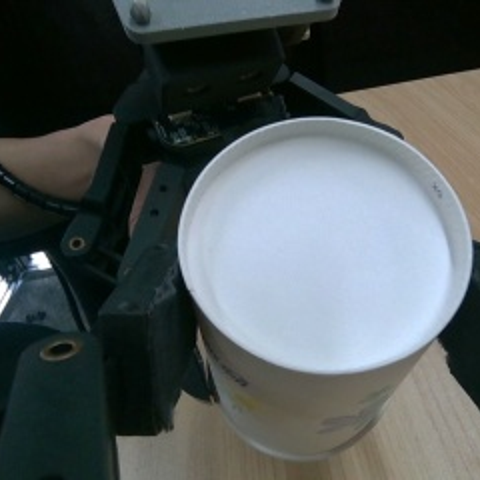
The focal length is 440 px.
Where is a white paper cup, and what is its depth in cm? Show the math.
Location: (327, 249)
Opposite edges: (200, 318), (471, 241)
Size in the image = √((471 - 200)² + (318 - 241)²) = 282 px
Physical size ≈ 4.9 cm
Distance from the camera = focal length × physical size / size in the image = 440 × 4.9 / 282 = 7.6 cm
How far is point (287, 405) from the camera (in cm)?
8.0
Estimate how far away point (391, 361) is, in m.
0.066
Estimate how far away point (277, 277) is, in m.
0.076
